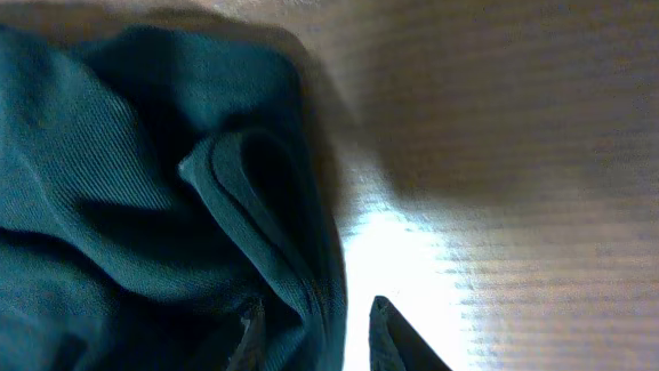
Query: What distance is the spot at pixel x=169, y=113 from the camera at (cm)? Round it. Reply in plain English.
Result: Relative to the camera, the spot at pixel x=169, y=113 sits at a depth of 12 cm.
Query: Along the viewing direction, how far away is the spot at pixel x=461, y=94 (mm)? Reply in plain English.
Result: In camera coordinates, the spot at pixel x=461, y=94 has a depth of 113 mm.
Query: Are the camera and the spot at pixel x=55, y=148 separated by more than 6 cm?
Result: yep
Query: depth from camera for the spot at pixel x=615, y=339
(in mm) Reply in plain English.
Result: Looking through the camera, the spot at pixel x=615, y=339 is about 121 mm away.
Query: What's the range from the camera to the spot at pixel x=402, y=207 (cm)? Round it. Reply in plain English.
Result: The estimated depth of the spot at pixel x=402, y=207 from the camera is 12 cm.
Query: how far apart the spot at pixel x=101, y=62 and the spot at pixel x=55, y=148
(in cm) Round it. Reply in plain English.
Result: A straight line from the spot at pixel x=101, y=62 to the spot at pixel x=55, y=148 would be 3 cm long.
